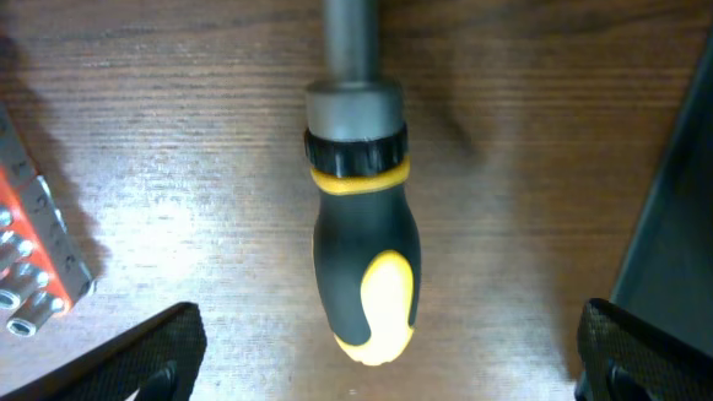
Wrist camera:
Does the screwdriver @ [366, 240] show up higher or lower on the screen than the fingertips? Higher
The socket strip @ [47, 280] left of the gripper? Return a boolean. True
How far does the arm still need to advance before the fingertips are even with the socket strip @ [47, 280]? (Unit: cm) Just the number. 2.7
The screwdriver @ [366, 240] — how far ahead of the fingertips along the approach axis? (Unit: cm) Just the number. 0.8
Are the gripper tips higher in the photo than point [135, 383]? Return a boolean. True
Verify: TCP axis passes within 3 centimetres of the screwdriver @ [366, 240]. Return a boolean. True
